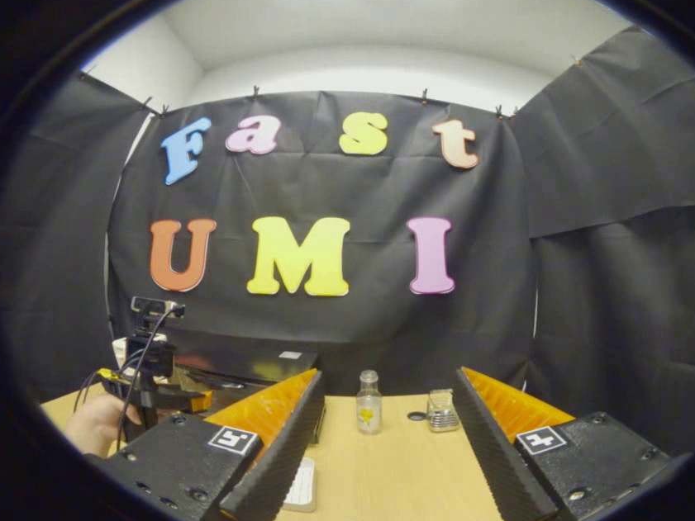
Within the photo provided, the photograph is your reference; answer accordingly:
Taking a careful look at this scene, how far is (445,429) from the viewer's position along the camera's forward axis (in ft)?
1.59

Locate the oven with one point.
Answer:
(252, 364)

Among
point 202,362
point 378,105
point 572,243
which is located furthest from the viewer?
point 378,105

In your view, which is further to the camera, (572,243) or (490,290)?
(490,290)

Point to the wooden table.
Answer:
[392,479]

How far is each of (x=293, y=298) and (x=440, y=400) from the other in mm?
587

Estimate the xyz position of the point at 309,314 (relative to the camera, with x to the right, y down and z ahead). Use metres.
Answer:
(-0.132, 0.207, 0.879)

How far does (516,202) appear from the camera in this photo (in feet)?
2.94

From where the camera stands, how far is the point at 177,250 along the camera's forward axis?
2.852 ft

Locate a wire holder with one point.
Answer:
[441,409]

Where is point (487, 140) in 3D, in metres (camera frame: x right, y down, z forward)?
(0.601, -0.626, 0.958)

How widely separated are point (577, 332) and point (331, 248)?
2.947ft

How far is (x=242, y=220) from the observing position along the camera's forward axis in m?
0.92

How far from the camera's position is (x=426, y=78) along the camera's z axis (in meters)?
1.12

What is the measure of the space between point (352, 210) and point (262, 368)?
662mm

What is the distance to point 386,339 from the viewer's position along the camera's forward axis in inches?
33.69

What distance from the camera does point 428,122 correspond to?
995 millimetres

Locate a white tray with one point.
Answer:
(304, 486)

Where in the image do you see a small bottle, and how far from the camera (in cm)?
(368, 391), 52.6 cm

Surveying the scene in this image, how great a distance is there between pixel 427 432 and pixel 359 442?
17.3 centimetres

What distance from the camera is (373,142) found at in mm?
982

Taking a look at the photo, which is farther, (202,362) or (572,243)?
(572,243)
